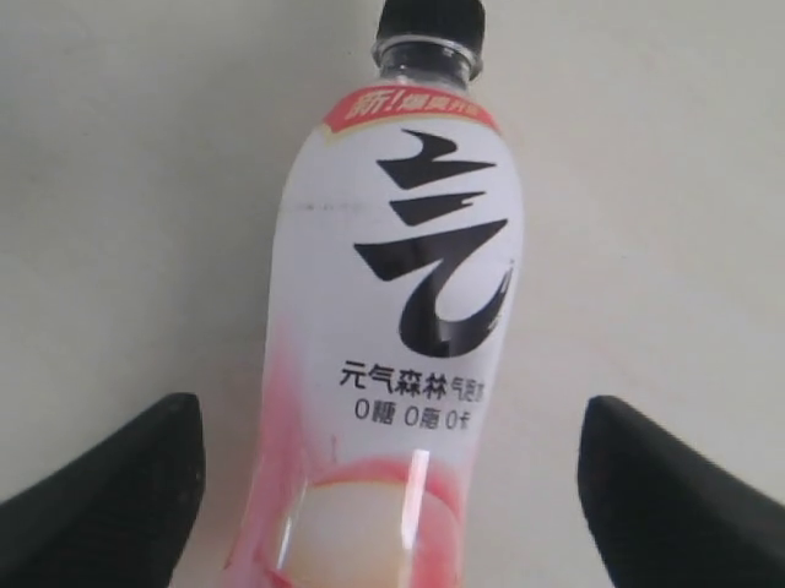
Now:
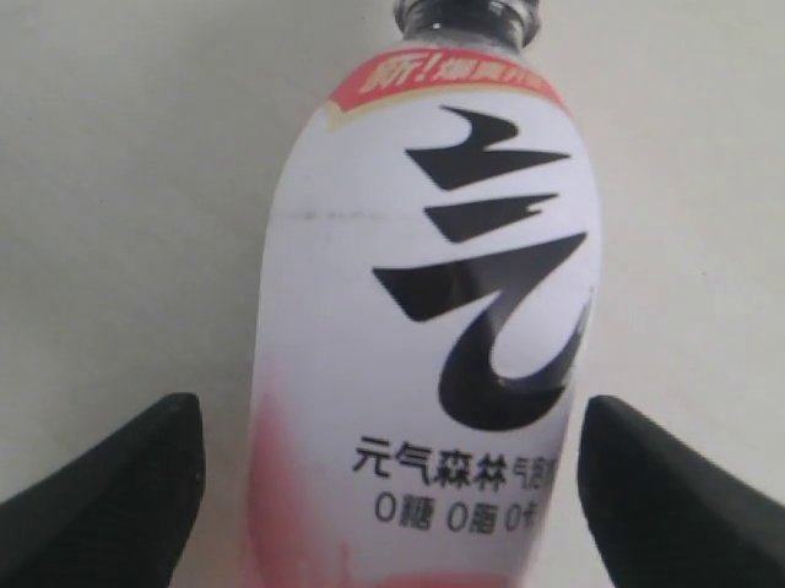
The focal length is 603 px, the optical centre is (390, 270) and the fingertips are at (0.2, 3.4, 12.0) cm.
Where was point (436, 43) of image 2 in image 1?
[401, 81]
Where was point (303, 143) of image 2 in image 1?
[304, 155]
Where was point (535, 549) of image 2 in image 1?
[468, 443]
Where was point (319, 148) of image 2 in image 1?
[316, 159]
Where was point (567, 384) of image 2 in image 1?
[493, 328]
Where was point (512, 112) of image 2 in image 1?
[453, 133]
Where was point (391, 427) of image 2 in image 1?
[366, 354]
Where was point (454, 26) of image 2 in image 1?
[416, 67]
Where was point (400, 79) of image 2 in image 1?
[374, 109]
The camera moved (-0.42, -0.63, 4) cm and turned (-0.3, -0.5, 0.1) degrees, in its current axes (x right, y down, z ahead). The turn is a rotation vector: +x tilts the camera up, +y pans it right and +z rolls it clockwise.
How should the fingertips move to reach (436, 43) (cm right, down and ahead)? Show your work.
In image 1: (401, 81)
Lens distortion: small
Corrected for the turn = (401, 81) rotated by (0.3, 0.5, -0.1) degrees = (406, 77)
Parallax in y = 77 − 43 = 34 px
Pixels from centre = 77 − 270 = -193 px
Depth = (focal length × move down − pixels from centre × move ahead) / parallax = (603 × (-0.63) − (-193) × 4) / 34 = (-379.89 − (-772)) / 34 = 392.11 / 34 = 11.5 cm
Right of the camera = (x − centre x) × depth / focal length = (436 − 390) × 11.5 / 603 = 0.9 cm
Down from the camera = (y − centre y) × depth / focal length = (43 − 270) × 11.5 / 603 = -4.3 cm
From the fingertips = (right, down, depth) − fingertips = (0.9, -4.3, 11.5) − (0.2, 3.4, 12.0) = (0.7, -7.7, -0.5) cm
Would the fingertips close on that exact spot? no
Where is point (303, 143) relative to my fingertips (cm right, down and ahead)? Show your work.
In image 1: (304, 155)
Lens distortion: small
Corrected for the turn = (304, 155) rotated by (0.3, 0.5, -0.1) degrees = (309, 152)
Parallax in y = 152 − 143 = 9 px, too small to triangulate
Depth by eye ≈ 10.7 cm
Right of the camera = (x − centre x) × depth / focal length = (303 − 390) × 10.7 / 603 = -1.5 cm
Down from the camera = (y − centre y) × depth / focal length = (143 − 270) × 10.7 / 603 = -2.3 cm
From the fingertips = (right, down, depth) − fingertips = (-1.5, -2.3, 10.7) − (0.2, 3.4, 12.0) = (-1.7, -5.7, -1.3) cm
Would the fingertips close on that exact spot? no
